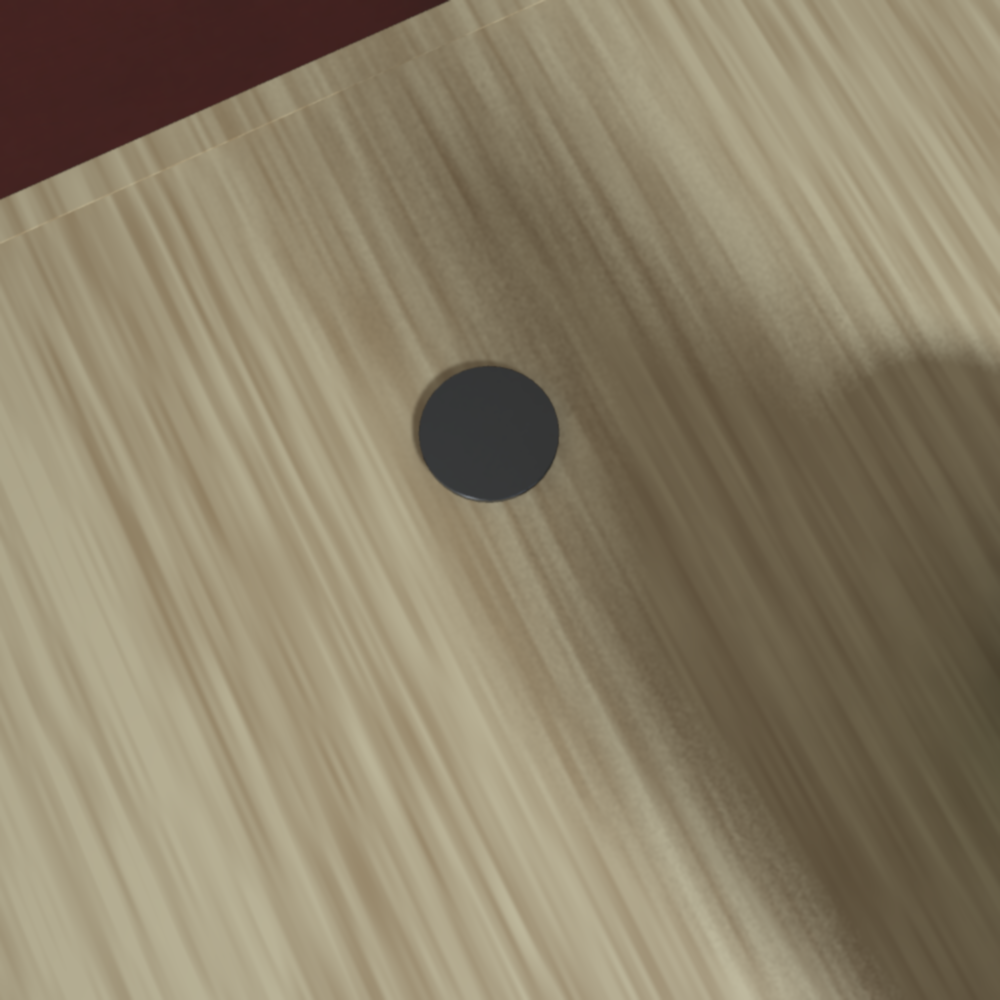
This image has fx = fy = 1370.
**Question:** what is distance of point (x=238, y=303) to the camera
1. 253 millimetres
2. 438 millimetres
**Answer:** 1

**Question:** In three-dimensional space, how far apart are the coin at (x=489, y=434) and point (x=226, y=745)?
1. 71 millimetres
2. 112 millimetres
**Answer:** 1

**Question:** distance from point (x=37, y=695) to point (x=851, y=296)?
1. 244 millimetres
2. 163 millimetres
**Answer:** 2

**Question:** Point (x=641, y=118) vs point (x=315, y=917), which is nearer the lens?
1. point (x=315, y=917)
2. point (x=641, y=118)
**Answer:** 1

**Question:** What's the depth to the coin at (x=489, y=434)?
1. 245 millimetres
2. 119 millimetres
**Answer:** 1

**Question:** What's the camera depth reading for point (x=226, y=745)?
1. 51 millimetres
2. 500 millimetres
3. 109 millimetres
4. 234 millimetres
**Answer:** 4

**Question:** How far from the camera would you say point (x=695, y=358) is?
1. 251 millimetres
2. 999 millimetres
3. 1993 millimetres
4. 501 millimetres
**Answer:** 1

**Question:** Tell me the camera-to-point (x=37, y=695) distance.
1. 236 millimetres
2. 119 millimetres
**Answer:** 1

